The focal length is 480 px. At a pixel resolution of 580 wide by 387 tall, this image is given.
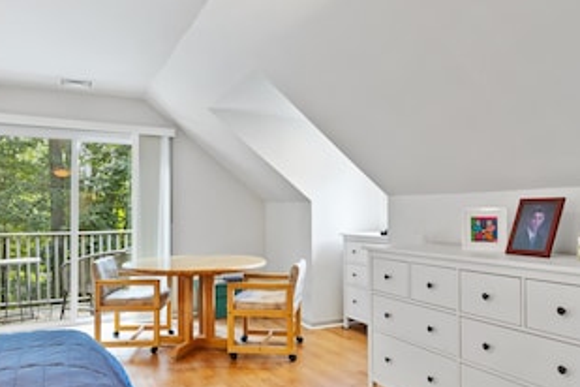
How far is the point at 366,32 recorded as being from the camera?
2.27 metres

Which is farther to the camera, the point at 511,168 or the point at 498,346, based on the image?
the point at 511,168

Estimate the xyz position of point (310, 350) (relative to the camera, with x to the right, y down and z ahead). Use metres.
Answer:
(0.17, 1.26, 3.85)

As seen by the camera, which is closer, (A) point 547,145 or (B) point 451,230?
(A) point 547,145

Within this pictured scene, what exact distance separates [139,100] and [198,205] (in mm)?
1254

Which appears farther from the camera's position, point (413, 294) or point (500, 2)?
point (413, 294)

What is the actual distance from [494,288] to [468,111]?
0.85 meters

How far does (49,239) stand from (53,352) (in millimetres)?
3498

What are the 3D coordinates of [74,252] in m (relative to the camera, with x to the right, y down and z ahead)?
(-2.10, 0.58, 4.78)

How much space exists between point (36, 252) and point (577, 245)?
182 inches

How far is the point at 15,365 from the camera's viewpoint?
5.00ft

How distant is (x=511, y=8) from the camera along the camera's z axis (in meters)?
1.73

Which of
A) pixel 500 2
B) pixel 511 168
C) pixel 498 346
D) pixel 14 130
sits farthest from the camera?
pixel 14 130

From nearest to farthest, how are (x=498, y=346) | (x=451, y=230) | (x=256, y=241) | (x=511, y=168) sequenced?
1. (x=498, y=346)
2. (x=511, y=168)
3. (x=451, y=230)
4. (x=256, y=241)

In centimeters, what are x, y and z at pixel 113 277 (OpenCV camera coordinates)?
(-143, 69, 398)

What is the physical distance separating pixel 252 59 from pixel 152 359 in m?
2.34

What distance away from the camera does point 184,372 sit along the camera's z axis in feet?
11.1

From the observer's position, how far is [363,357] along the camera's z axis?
3623mm

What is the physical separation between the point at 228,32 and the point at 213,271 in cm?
173

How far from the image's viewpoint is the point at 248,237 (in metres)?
5.57

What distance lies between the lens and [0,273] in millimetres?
4687

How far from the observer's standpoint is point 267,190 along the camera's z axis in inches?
206

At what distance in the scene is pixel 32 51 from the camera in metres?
3.57
